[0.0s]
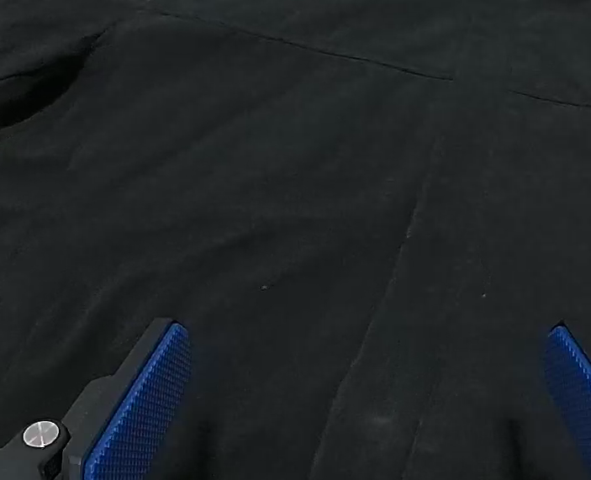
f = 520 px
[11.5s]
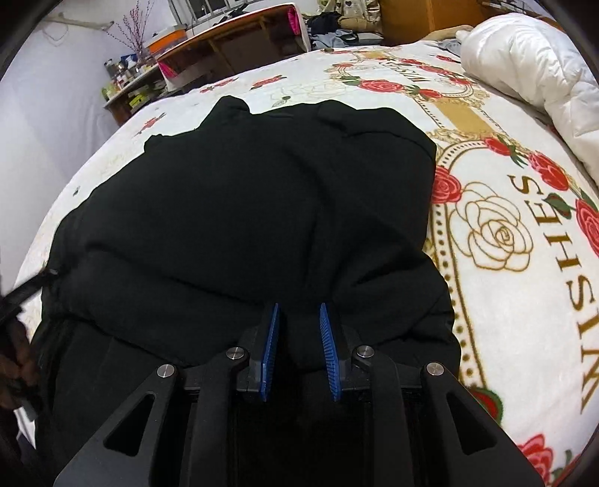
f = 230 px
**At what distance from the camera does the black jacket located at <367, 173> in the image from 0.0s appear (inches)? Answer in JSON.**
{"answer_in": 8.1}

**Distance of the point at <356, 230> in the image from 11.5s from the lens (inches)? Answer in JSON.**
{"answer_in": 4.5}

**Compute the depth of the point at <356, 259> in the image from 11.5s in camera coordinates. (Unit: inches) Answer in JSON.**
{"answer_in": 4.5}

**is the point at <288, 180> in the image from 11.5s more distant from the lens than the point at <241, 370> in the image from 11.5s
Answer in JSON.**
{"answer": true}

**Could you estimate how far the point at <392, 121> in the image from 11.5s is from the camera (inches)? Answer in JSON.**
{"answer_in": 6.2}

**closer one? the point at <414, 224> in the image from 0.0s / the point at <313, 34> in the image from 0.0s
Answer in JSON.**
{"answer": "point at <414, 224> in the image from 0.0s"}

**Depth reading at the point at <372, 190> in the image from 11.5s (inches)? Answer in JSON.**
{"answer_in": 5.2}

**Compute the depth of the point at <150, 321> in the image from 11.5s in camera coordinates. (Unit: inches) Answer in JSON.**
{"answer_in": 4.6}

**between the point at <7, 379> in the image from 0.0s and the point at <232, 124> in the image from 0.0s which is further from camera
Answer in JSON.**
{"answer": "point at <232, 124> in the image from 0.0s"}

